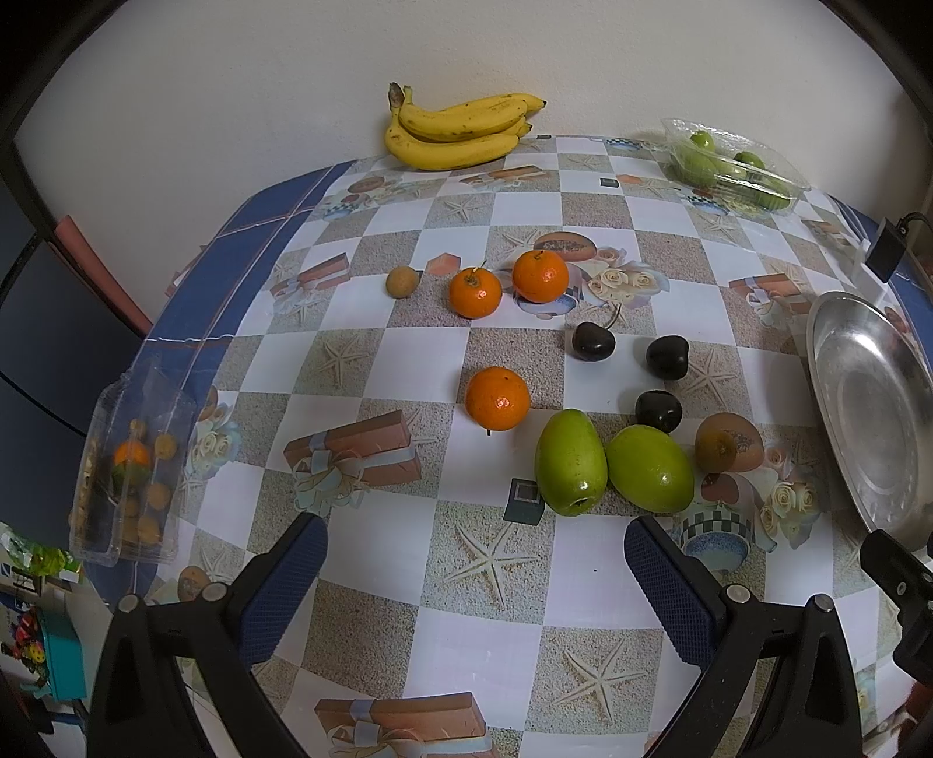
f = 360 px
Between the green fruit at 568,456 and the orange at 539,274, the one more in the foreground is the green fruit.
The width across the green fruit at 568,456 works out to 3.5 cm.
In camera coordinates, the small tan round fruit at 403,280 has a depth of 25.9 cm.
